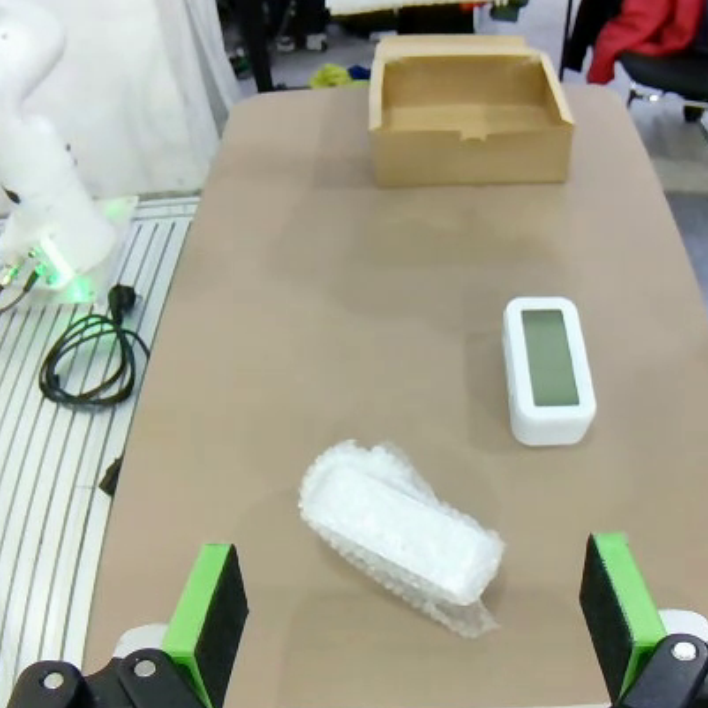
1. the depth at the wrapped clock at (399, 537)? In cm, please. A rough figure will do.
44 cm
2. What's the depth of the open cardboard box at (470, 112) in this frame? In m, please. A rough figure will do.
0.87 m
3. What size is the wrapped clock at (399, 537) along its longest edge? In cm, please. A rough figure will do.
16 cm
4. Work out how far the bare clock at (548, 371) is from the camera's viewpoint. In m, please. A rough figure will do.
0.56 m
